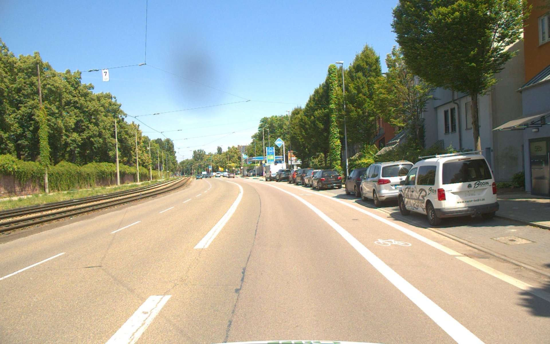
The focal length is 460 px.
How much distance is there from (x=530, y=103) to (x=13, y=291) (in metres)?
17.9

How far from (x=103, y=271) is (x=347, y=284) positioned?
4.22 meters

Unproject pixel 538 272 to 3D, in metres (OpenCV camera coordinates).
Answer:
(4.12, 1.57, 7.35)

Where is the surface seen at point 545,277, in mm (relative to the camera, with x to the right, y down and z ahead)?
(4053, 1567, 7041)

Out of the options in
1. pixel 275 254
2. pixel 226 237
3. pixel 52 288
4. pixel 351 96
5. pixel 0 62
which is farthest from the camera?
pixel 0 62

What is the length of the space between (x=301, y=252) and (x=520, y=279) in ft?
12.2

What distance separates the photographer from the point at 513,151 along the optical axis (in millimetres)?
24030

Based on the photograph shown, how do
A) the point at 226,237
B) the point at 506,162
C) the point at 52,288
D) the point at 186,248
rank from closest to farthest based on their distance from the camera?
the point at 52,288 < the point at 186,248 < the point at 226,237 < the point at 506,162

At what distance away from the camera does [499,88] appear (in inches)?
945

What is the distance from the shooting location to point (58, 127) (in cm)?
5283

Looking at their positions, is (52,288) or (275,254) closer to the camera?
(52,288)

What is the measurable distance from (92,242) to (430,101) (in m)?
26.7

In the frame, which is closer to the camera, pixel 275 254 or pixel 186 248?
pixel 275 254

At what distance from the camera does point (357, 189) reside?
79.9 feet

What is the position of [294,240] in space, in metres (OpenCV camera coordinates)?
(0.34, 1.52, 10.28)

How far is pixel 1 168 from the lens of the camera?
38400 millimetres

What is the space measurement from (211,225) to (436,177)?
6409 mm

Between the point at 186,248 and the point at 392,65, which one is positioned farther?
the point at 392,65

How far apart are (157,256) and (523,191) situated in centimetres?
1651

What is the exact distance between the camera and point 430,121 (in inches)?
1288

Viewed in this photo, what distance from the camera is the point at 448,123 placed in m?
30.7

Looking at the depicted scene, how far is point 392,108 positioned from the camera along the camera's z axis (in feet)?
93.7

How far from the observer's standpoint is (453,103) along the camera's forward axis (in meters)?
29.8
